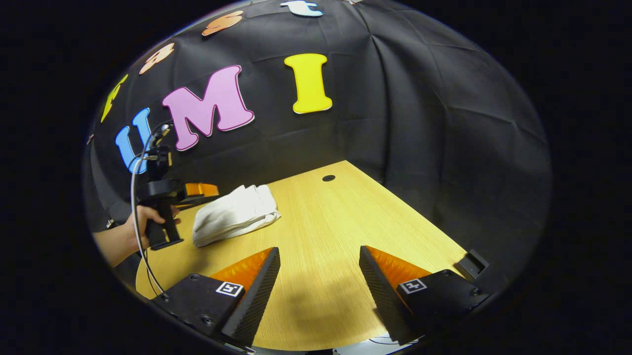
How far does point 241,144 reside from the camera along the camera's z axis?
0.571 meters

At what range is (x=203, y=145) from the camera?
503mm

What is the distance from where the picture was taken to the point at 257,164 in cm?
65.3

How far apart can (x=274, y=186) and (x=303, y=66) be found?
616 mm

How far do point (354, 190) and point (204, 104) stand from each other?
26.55 inches

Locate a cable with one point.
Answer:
[134, 206]

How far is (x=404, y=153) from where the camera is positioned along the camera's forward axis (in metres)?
0.670

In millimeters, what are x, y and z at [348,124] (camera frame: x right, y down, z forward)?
(145, -306, 686)

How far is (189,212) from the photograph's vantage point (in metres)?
0.629

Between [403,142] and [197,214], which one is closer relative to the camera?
[197,214]

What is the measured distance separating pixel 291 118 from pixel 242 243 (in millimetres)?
542

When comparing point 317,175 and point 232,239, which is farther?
point 317,175

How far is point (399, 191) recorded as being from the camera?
77.7 centimetres

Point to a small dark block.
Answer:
(473, 263)

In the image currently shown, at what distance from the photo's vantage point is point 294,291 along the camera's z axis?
0.229m

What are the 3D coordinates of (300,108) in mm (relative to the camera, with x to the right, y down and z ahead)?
(-66, -332, 571)

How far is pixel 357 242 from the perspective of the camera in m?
0.316

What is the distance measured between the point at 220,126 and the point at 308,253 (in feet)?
1.893

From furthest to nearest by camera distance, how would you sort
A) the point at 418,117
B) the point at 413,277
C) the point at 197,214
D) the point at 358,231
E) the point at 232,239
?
the point at 418,117 → the point at 197,214 → the point at 232,239 → the point at 358,231 → the point at 413,277
